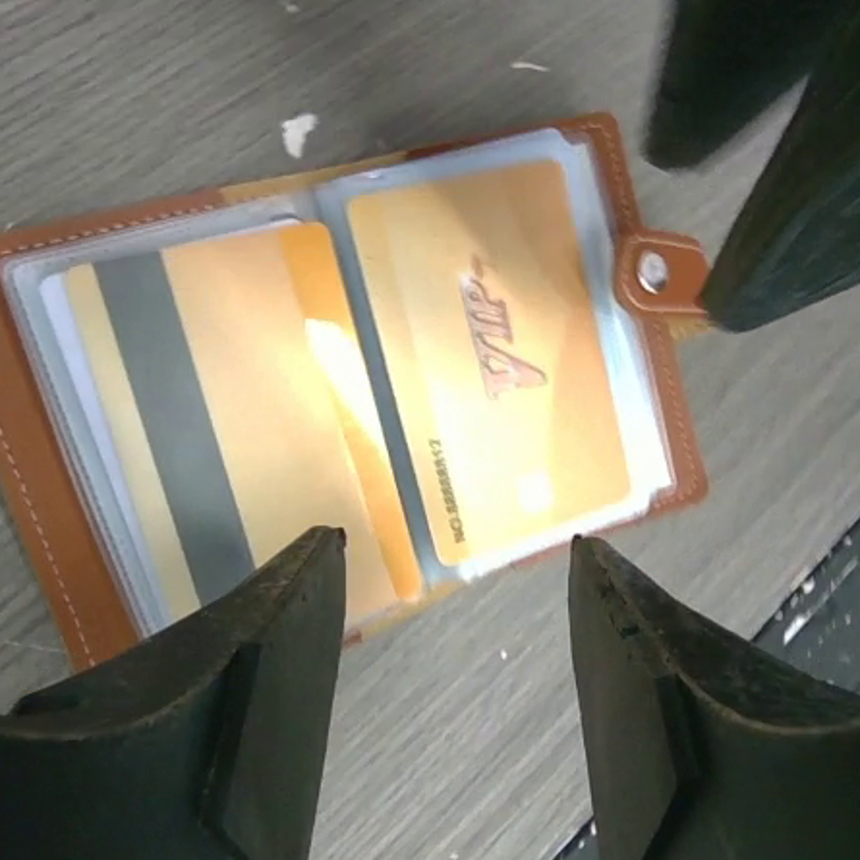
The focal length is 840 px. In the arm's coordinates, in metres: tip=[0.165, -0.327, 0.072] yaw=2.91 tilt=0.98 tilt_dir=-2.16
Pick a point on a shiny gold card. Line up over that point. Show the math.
Shiny gold card: at (464, 240)
Going straight down, the gripper lands at: (373, 531)
Error right in the image ≈ 0.020 m
Error up in the image ≈ 0.065 m
Image right, in the arm's axes = (cos(yaw), sin(yaw)) = (cos(2.91), sin(2.91)) = (-0.973, 0.230)
Image up, in the arm's axes = (-sin(yaw), cos(yaw)) = (-0.230, -0.973)
Move = error right × image right + error up × image up = 0.020 × (-0.973, 0.230) + 0.065 × (-0.230, -0.973) = (-0.034, -0.059) m
Goal = tip + move = (0.165, -0.327) + (-0.034, -0.059) = (0.131, -0.386) m
Distance to move = √((-0.034)² + (-0.059)²) = 0.068 m
Lined up before the move (within 0.02 m)? 0.068 ≥ 0.02, so no
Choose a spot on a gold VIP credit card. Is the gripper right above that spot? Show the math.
Gold VIP credit card: at (213, 321)
Going straight down, the gripper lands at: (373, 531)
Error right in the image ≈ -0.035 m
Error up in the image ≈ 0.043 m
Image right, in the arm's axes = (cos(yaw), sin(yaw)) = (cos(2.91), sin(2.91)) = (-0.973, 0.230)
Image up, in the arm's axes = (-sin(yaw), cos(yaw)) = (-0.230, -0.973)
Move = error right × image right + error up × image up = -0.035 × (-0.973, 0.230) + 0.043 × (-0.230, -0.973) = (0.024, -0.050) m
Goal = tip + move = (0.165, -0.327) + (0.024, -0.050) = (0.189, -0.377) m
Distance to move = √(0.024² + (-0.050)²) = 0.055 m
Lined up (within 0.02 m)? 0.055 ≥ 0.02, so no
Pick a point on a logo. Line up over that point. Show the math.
Logo: at (511, 373)
Going straight down, the gripper lands at: (373, 531)
Error right in the image ≈ 0.033 m
Error up in the image ≈ 0.036 m
Image right, in the arm's axes = (cos(yaw), sin(yaw)) = (cos(2.91), sin(2.91)) = (-0.973, 0.230)
Image up, in the arm's axes = (-sin(yaw), cos(yaw)) = (-0.230, -0.973)
Move = error right × image right + error up × image up = 0.033 × (-0.973, 0.230) + 0.036 × (-0.230, -0.973) = (-0.040, -0.027) m
Goal = tip + move = (0.165, -0.327) + (-0.040, -0.027) = (0.125, -0.354) m
Distance to move = √((-0.040)² + (-0.027)²) = 0.048 m
Lined up before the move (within 0.02 m)? 0.048 ≥ 0.02, so no
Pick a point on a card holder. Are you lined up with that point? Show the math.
Card holder: at (254, 354)
Going straight down, the gripper lands at: (373, 531)
Error right in the image ≈ -0.027 m
Error up in the image ≈ 0.038 m
Image right, in the arm's axes = (cos(yaw), sin(yaw)) = (cos(2.91), sin(2.91)) = (-0.973, 0.230)
Image up, in the arm's axes = (-sin(yaw), cos(yaw)) = (-0.230, -0.973)
Move = error right × image right + error up × image up = -0.027 × (-0.973, 0.230) + 0.038 × (-0.230, -0.973) = (0.018, -0.043) m
Goal = tip + move = (0.165, -0.327) + (0.018, -0.043) = (0.183, -0.370) m
Distance to move = √(0.018² + (-0.043)²) = 0.047 m
Lined up (within 0.02 m)? 0.047 ≥ 0.02, so no
